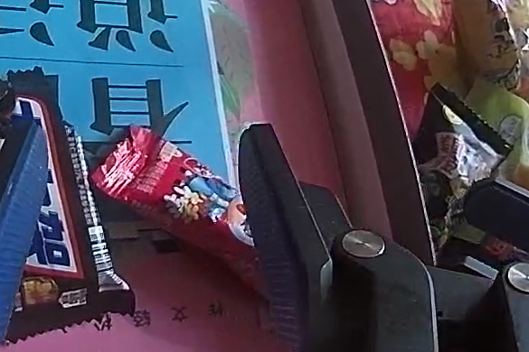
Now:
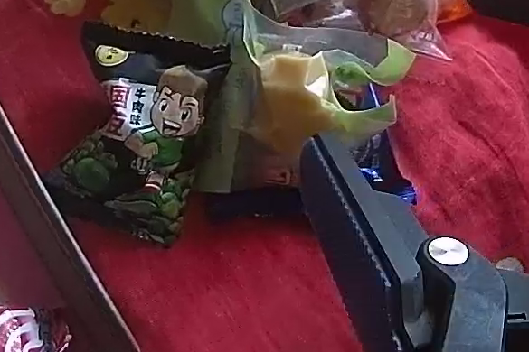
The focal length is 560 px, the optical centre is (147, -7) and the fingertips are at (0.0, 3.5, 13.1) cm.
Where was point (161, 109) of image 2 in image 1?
[474, 168]
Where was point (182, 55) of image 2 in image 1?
[487, 137]
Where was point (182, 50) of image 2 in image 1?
[488, 134]
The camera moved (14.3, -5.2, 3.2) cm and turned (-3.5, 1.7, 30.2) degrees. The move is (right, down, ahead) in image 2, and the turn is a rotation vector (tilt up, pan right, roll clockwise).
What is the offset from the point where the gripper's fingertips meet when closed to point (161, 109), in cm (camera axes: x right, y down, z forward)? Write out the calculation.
In image 1: (474, 168)
Lens distortion: too large to triangulate
Depth ≈ 17.1 cm
Right of the camera = (x - centre x) × depth / focal length = (161 - 147) × 17.1 / 560 = 0.4 cm
Down from the camera = (y - centre y) × depth / focal length = (109 - (-7)) × 17.1 / 560 = 3.5 cm
Offset = (right, down, depth) - fingertips = (0.4, 3.5, 17.1) - (0.0, 3.5, 13.1) = (0.4, 0.0, 4.0) cm
Between the fingers? no
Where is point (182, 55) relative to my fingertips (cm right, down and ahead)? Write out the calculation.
In image 1: (487, 137)
Lens distortion: too large to triangulate
Depth ≈ 18.3 cm
Right of the camera = (x - centre x) × depth / focal length = (182 - 147) × 18.3 / 560 = 1.1 cm
Down from the camera = (y - centre y) × depth / focal length = (55 - (-7)) × 18.3 / 560 = 2.0 cm
Offset = (right, down, depth) - fingertips = (1.1, 2.0, 18.3) - (0.0, 3.5, 13.1) = (1.1, -1.5, 5.2) cm
Between the fingers? no
